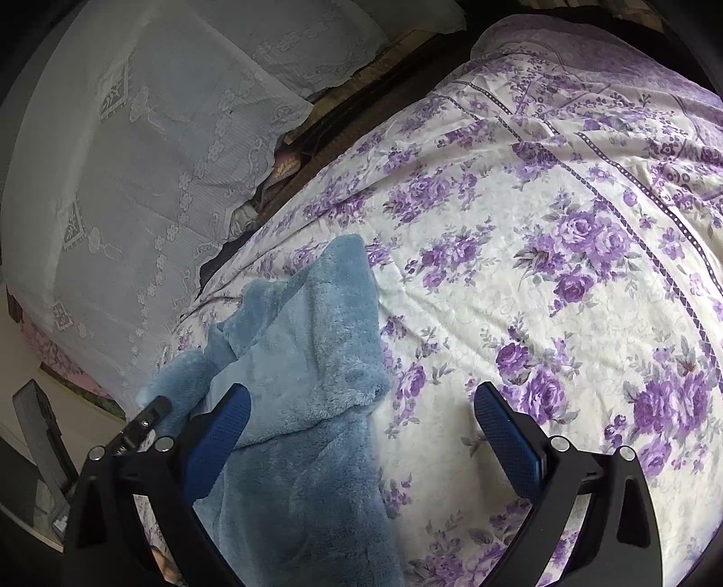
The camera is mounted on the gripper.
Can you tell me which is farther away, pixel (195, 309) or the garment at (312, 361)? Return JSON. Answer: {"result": "pixel (195, 309)"}
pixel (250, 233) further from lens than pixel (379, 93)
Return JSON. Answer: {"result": true}
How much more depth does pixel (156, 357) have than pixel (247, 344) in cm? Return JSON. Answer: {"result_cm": 52.8}
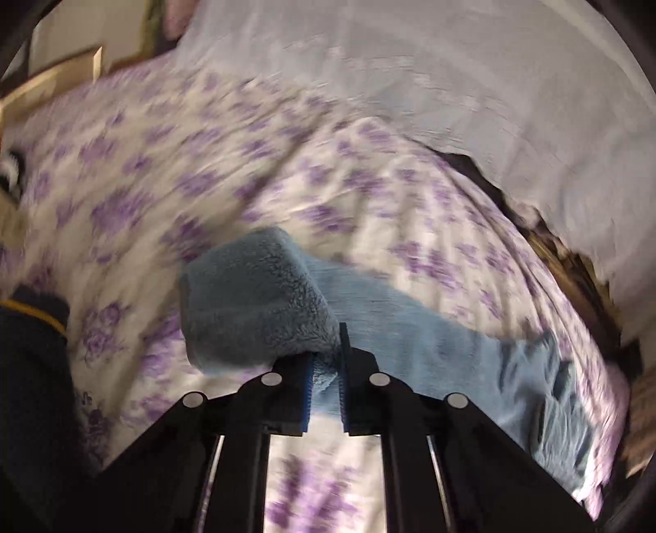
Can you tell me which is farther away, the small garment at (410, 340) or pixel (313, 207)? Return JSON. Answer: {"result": "pixel (313, 207)"}
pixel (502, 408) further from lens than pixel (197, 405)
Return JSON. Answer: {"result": true}
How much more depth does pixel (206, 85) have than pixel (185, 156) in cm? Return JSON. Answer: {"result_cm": 15.7}
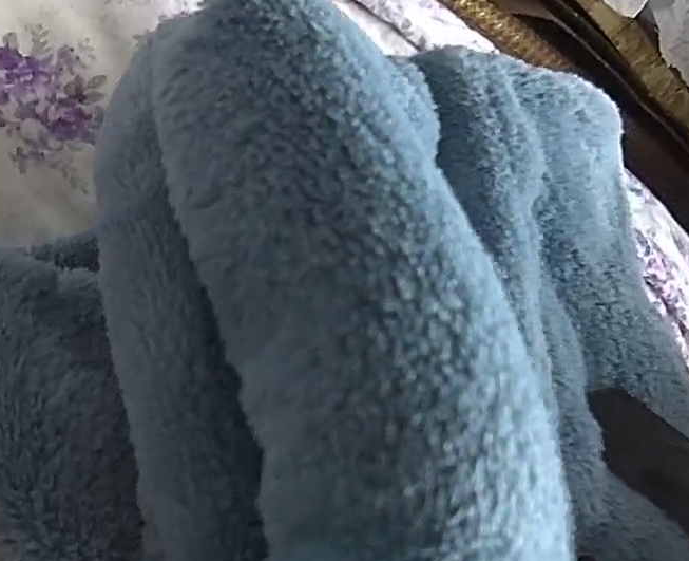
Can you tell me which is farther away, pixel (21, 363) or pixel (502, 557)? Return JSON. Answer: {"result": "pixel (21, 363)"}
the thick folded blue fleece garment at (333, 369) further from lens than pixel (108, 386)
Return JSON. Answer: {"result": false}
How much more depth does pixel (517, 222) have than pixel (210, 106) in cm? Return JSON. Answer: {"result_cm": 3.7}
